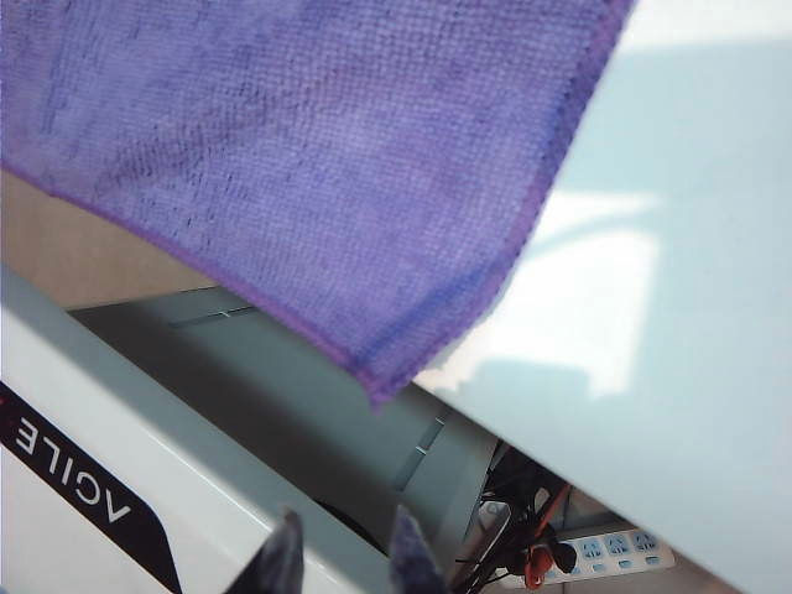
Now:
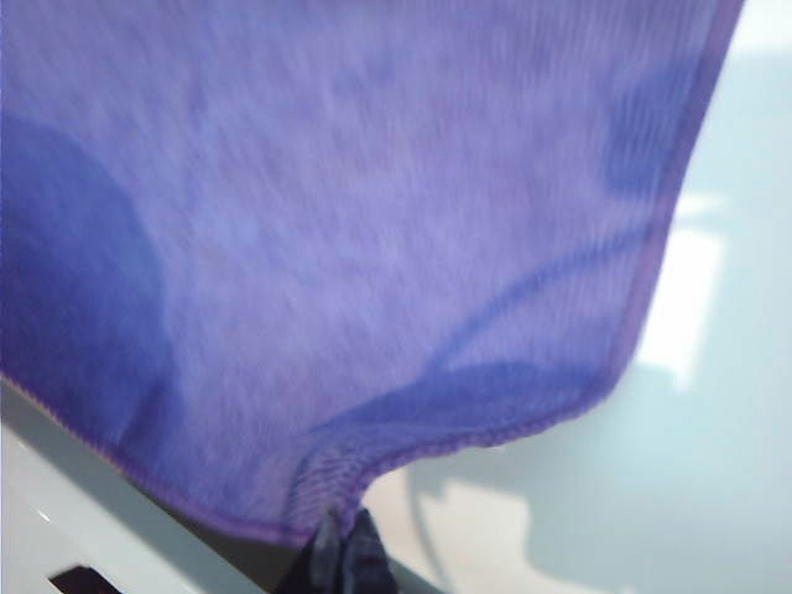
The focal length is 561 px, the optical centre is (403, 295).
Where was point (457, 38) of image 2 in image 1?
out of view
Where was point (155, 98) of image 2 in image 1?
out of view
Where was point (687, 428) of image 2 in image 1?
[674, 150]
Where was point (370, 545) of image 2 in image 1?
on the gripper
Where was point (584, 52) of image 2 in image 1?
out of view
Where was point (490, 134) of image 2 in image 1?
out of view
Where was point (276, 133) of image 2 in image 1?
out of view
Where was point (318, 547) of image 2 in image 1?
on the gripper
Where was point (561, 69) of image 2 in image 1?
out of view
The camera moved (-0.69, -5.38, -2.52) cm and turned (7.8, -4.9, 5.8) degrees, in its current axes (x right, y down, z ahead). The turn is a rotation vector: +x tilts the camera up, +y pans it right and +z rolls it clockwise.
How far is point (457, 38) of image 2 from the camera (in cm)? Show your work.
Match in image 1: out of view, so can't triangulate
Estimated depth: about 15.2 cm
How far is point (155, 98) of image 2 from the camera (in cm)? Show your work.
Match in image 1: out of view, so can't triangulate
Estimated depth: about 19.9 cm
